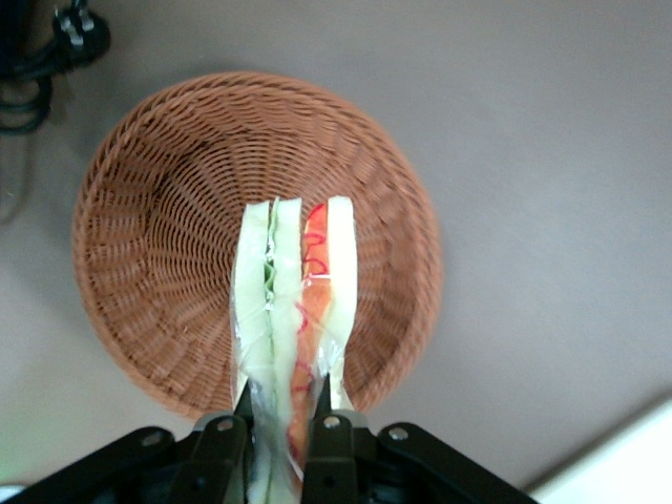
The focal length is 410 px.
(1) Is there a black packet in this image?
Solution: No
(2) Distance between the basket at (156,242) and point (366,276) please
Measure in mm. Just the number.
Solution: 190
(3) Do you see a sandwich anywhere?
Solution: Yes
